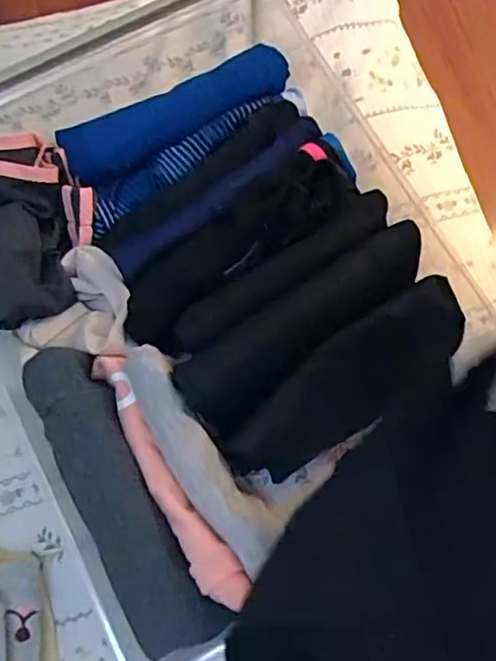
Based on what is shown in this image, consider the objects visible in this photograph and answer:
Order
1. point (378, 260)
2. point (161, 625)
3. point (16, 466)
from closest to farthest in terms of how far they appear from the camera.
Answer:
point (161, 625), point (378, 260), point (16, 466)

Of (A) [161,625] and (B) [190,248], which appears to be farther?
(B) [190,248]

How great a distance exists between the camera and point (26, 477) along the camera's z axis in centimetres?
51.8

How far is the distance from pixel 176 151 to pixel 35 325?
0.187 m

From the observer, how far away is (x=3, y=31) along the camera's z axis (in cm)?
63.8

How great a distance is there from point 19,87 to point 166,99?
0.124 meters

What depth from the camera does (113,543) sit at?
0.396 metres

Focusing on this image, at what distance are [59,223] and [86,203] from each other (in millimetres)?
29

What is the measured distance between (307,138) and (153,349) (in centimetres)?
21.1

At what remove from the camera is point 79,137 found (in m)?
0.536

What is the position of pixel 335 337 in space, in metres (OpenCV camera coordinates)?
(0.062, 0.005, 0.444)

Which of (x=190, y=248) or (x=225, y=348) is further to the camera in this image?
(x=190, y=248)

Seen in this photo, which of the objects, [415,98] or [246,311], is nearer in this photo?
[246,311]

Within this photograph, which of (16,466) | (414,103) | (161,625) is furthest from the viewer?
(414,103)

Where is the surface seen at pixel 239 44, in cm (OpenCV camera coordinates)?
(-0.9, -29.3, 65.0)

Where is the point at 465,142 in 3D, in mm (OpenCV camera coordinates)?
(523, -450, 1536)

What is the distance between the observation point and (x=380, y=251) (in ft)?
1.471

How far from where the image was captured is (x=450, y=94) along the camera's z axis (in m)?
1.460

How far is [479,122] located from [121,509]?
141.9 cm

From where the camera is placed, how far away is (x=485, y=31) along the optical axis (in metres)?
1.393

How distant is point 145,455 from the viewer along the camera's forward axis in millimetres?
418

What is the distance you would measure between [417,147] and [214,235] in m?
0.253

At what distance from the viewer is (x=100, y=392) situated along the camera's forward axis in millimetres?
417
